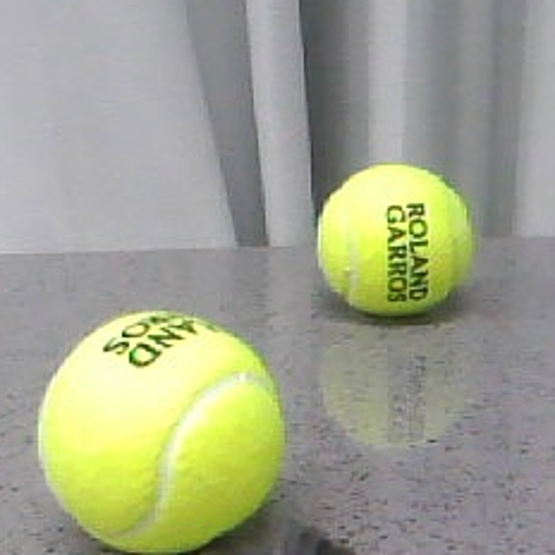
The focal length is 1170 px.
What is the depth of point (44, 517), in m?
0.359
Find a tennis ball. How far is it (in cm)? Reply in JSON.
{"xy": [159, 417], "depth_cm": 29.9}
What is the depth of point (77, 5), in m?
0.617
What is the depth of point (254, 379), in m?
0.318
